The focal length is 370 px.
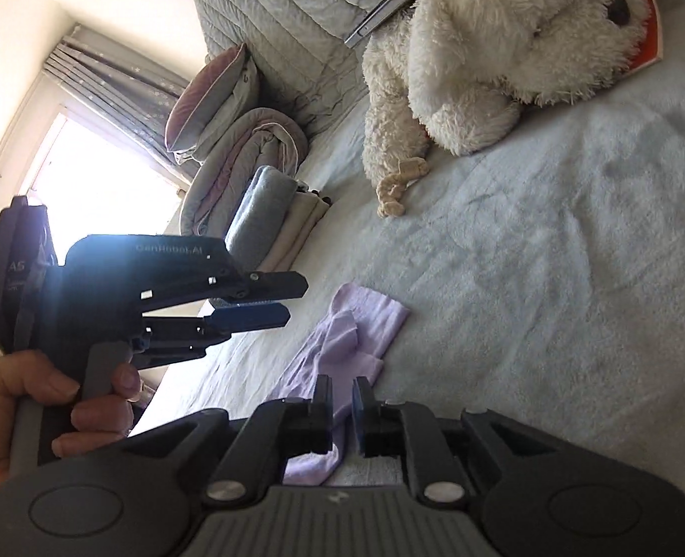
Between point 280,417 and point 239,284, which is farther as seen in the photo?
point 239,284

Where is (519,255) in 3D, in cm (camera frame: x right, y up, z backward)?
(7.9, 1.1, -15.3)

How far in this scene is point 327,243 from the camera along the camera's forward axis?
417 mm

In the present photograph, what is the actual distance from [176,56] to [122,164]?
3.143 ft

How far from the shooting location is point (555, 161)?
161mm

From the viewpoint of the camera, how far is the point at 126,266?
0.16 metres

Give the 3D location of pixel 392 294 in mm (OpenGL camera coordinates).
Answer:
(31, -10, -231)

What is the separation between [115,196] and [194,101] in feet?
6.34

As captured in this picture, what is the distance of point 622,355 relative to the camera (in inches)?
3.49

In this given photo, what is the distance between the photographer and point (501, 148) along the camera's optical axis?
0.692 ft

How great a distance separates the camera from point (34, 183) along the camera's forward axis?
2165mm

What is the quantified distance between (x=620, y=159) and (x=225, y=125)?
1130mm

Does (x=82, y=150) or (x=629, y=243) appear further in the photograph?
(x=82, y=150)

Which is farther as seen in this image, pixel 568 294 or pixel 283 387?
pixel 283 387

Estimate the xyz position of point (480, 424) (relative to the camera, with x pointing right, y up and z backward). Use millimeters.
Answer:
(32, -34, -78)

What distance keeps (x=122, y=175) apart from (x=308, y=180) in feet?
7.75

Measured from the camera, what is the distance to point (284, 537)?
0.145 ft

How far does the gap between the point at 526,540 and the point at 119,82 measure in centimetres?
299.0

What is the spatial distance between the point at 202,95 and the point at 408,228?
1.02 meters

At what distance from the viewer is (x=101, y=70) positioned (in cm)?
199.2

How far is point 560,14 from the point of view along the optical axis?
0.424ft

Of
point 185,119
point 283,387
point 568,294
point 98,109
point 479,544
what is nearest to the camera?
point 479,544

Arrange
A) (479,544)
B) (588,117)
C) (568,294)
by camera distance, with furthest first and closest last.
1. (588,117)
2. (568,294)
3. (479,544)
